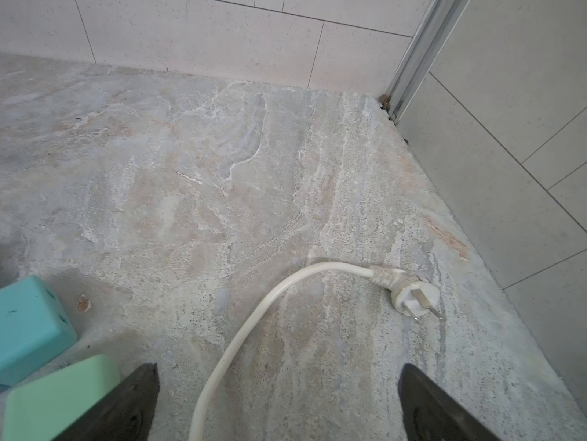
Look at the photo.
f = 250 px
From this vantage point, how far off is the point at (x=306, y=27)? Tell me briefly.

About 37 cm.

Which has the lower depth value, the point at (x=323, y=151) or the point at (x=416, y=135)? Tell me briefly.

I'd say the point at (x=323, y=151).

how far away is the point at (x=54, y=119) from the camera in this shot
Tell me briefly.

Maybe 23 cm.

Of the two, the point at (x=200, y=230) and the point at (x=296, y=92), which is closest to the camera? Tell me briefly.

Closer: the point at (x=200, y=230)

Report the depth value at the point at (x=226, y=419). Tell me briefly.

About 13 cm.

